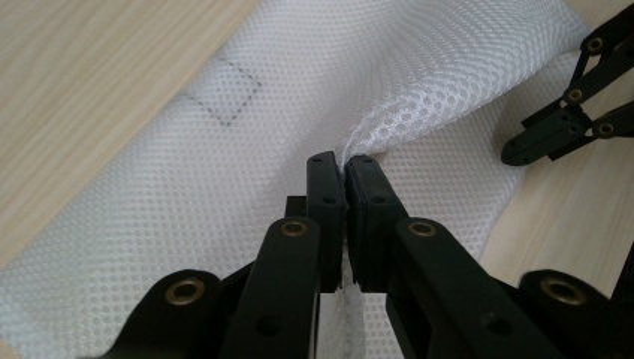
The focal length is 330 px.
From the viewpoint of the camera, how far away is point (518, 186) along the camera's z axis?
192 millimetres

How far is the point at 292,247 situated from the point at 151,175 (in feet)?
0.449

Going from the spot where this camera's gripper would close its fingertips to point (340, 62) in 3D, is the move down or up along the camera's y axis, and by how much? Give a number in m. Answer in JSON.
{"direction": "up", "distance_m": 0.076}

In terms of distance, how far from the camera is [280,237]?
0.072m

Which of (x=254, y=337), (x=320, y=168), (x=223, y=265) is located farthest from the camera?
(x=223, y=265)

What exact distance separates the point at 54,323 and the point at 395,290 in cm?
15.2

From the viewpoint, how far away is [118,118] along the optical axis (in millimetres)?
191

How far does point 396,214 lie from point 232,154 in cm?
12.6

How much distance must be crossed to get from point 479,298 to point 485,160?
0.160 m

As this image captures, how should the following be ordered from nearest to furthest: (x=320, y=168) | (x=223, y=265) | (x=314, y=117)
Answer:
(x=320, y=168) → (x=223, y=265) → (x=314, y=117)

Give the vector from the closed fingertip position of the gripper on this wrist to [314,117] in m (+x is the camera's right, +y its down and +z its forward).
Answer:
(-0.011, -0.039, 0.082)

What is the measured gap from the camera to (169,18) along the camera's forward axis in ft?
0.692

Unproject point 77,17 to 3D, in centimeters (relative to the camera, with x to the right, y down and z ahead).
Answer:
(-15.5, -10.5, 20.8)

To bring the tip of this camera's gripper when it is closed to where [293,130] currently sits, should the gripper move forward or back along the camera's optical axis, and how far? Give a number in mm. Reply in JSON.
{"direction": "forward", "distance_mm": 79}

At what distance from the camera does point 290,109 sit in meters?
0.194

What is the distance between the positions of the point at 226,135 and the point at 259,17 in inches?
3.45

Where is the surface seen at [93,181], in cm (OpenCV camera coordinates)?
(-12.4, 0.1, 17.8)

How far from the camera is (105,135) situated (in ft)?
0.616

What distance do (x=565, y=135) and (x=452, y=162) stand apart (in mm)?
55

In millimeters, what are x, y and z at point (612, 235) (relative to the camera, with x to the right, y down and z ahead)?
(172, 32, 188)

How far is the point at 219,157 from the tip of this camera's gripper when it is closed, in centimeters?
9.7

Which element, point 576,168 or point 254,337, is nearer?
point 254,337

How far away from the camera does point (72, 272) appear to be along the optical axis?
15.4 centimetres

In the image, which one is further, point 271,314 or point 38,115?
point 38,115

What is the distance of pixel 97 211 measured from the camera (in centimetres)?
16.8

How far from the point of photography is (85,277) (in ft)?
0.500
